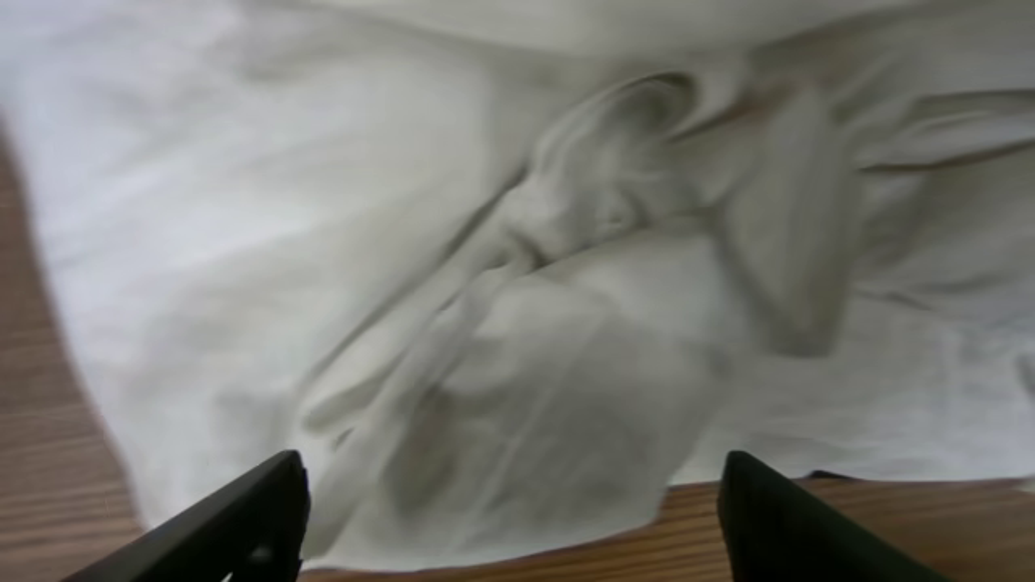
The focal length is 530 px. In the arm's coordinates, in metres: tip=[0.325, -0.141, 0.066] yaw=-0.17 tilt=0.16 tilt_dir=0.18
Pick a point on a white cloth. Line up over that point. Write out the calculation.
White cloth: at (511, 251)
Going straight down, the gripper lands at: (480, 303)
Error right in the image ≈ 0.010 m
Error up in the image ≈ 0.017 m
Image right, in the arm's axes = (cos(yaw), sin(yaw)) = (cos(-0.17), sin(-0.17)) = (0.986, -0.169)
Image up, in the arm's axes = (-sin(yaw), cos(yaw)) = (0.169, 0.986)
Move = error right × image right + error up × image up = 0.010 × (0.986, -0.169) + 0.017 × (0.169, 0.986) = (0.013, 0.015) m
Goal = tip + move = (0.325, -0.141) + (0.013, 0.015) = (0.338, -0.126) m
Distance to move = √(0.013² + 0.015²) = 0.01985 m
Already lined up (within 0.02 m)? 0.01985 < 0.02, so yes
